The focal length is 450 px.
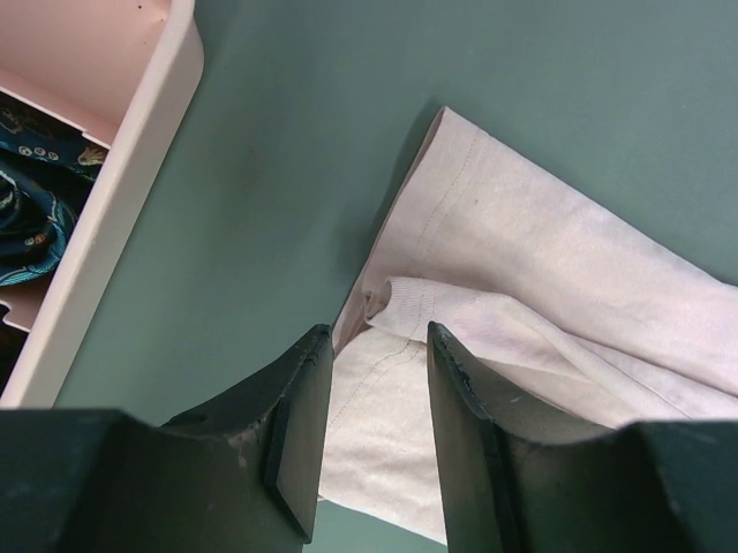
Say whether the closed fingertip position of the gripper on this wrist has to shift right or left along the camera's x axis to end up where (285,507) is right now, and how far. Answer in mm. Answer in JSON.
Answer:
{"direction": "left", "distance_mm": 17}

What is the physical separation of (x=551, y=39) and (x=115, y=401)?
277 mm

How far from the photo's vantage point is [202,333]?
0.719 ft

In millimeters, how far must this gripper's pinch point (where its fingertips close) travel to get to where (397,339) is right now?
83

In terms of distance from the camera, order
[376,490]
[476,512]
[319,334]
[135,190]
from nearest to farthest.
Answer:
1. [476,512]
2. [319,334]
3. [135,190]
4. [376,490]

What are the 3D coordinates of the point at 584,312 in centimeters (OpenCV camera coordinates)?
(11.9, 2.0, 25.4)

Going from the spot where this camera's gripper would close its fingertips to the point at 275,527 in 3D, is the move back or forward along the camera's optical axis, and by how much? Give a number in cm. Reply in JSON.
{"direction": "back", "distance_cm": 7.3}

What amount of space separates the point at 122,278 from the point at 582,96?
9.54 inches

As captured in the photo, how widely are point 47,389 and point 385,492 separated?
0.17 meters

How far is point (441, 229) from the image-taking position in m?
0.23

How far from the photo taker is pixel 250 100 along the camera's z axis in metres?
0.20

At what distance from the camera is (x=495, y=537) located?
0.07 meters

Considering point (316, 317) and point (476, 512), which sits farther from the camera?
point (316, 317)

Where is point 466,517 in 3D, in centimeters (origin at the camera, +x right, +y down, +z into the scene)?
(1.6, 4.3, 7.9)

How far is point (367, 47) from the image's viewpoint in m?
0.20

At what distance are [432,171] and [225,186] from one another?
0.10 metres

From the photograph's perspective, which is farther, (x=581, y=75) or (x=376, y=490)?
(x=376, y=490)

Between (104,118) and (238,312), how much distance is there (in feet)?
0.33

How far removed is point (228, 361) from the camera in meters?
0.23

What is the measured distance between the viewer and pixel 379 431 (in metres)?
0.25

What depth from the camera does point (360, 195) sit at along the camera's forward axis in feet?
0.72

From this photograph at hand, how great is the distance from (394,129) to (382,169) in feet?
0.07

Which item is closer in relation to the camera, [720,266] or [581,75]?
[581,75]

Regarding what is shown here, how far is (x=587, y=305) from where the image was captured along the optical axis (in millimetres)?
253

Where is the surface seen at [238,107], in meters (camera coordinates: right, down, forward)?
(-0.061, -0.075, 0.199)

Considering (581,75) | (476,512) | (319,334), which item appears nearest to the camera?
(476,512)

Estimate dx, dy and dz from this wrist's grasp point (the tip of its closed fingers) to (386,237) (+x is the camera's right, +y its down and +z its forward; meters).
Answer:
(0.005, -0.039, 0.074)
